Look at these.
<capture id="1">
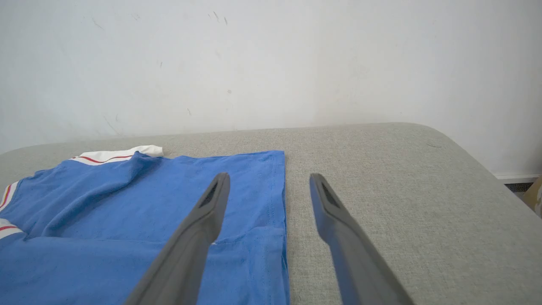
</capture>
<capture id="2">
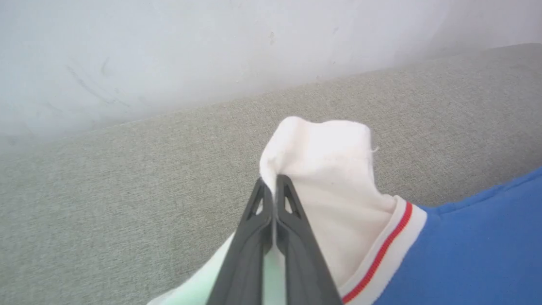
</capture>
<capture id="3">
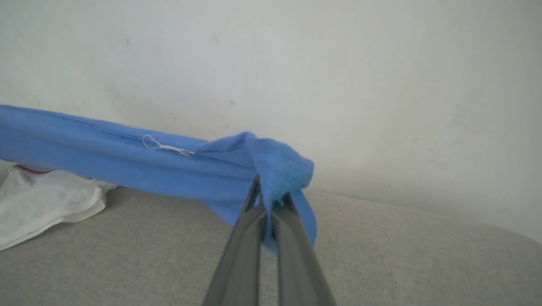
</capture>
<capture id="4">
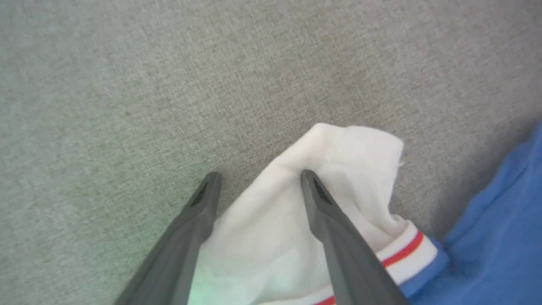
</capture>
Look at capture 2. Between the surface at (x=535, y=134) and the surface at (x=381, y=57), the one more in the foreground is the surface at (x=535, y=134).
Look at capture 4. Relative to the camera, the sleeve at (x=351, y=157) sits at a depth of 9.8 cm.
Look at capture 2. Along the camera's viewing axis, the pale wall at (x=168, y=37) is 30.8 cm out.
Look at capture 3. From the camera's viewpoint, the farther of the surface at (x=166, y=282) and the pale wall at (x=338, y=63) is the pale wall at (x=338, y=63).
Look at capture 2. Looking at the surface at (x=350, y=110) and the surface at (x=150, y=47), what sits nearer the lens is the surface at (x=350, y=110).
